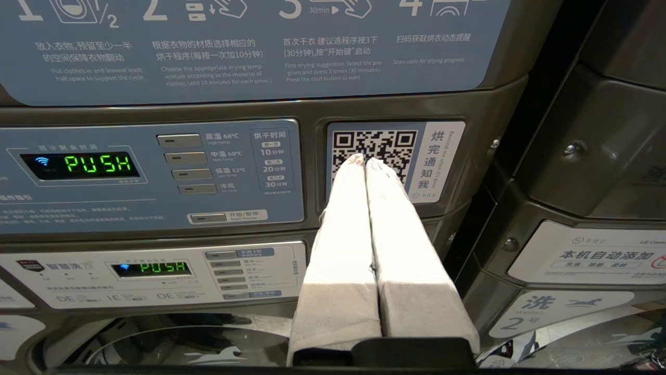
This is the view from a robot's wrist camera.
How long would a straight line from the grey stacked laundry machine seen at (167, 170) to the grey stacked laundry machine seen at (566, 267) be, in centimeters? 42.4 centimeters
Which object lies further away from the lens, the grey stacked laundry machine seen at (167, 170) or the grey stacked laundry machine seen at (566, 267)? The grey stacked laundry machine seen at (566, 267)
